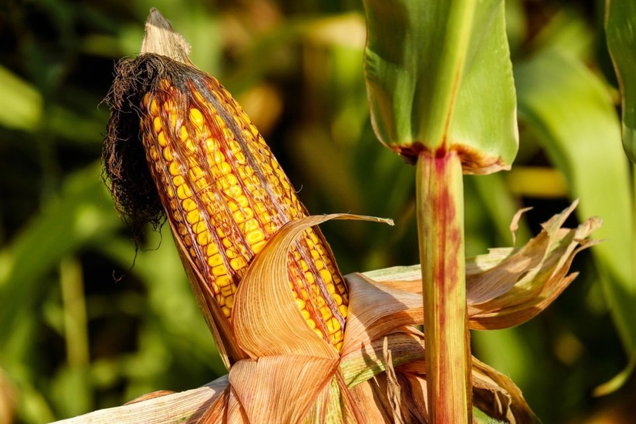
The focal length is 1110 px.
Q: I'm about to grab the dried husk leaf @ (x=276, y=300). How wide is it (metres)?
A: 0.054
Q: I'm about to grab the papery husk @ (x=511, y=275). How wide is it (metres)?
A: 0.051
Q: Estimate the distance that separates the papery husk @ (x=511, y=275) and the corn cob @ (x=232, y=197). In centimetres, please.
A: 14.7
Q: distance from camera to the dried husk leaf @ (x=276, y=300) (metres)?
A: 0.518
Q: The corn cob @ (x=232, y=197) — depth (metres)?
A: 0.537
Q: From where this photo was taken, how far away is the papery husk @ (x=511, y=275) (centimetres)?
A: 56.3
